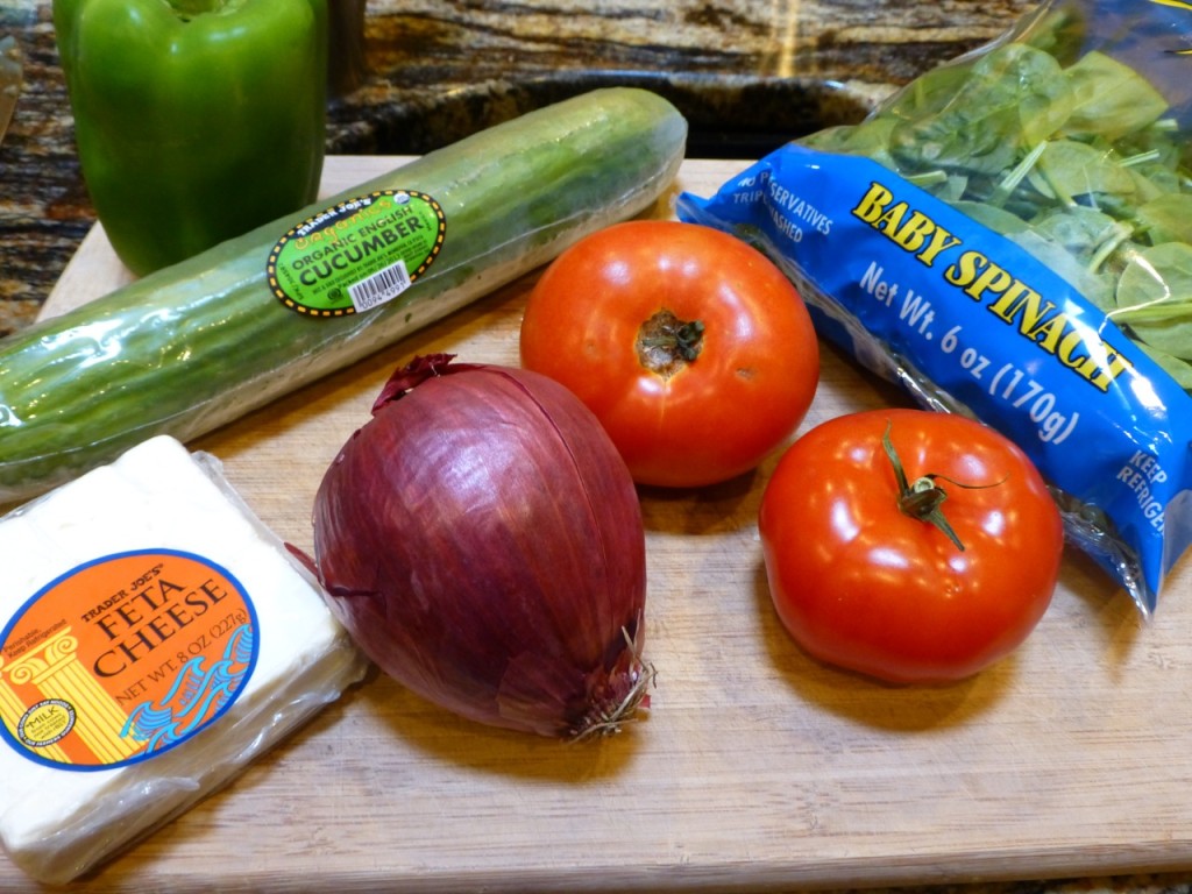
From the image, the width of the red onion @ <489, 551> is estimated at 8 cm.
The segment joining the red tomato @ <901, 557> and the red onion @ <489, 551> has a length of 11 cm.
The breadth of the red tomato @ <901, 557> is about 8 cm.
